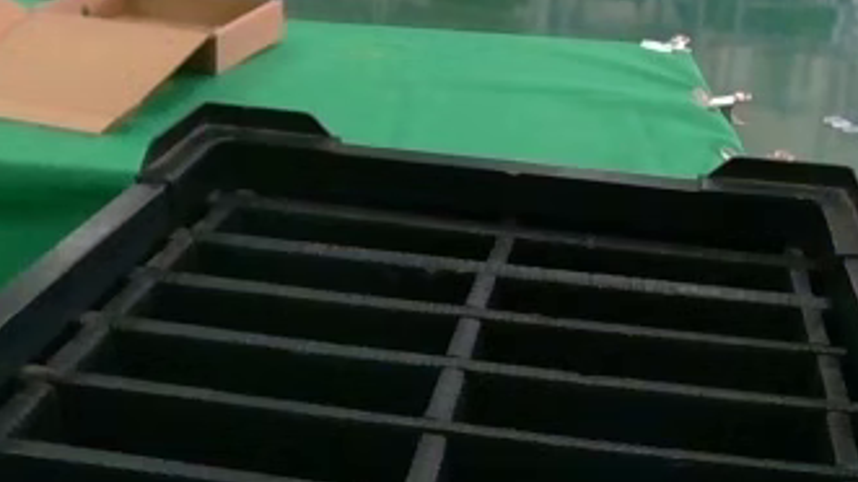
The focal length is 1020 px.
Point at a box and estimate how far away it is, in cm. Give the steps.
Pixel: (252, 14)
Edges: (40, 8), (281, 41)
Size in pixels = sqrt((281 - 40)^2 + (41 - 8)^2) = 243 px
Real size: about 28.8 cm
Depth = focal length * real size / size in pixels = 1020 * 28.8 / 243 = 120.9 cm
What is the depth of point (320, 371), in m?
0.380
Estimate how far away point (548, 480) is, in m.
0.334
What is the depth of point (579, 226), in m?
0.513
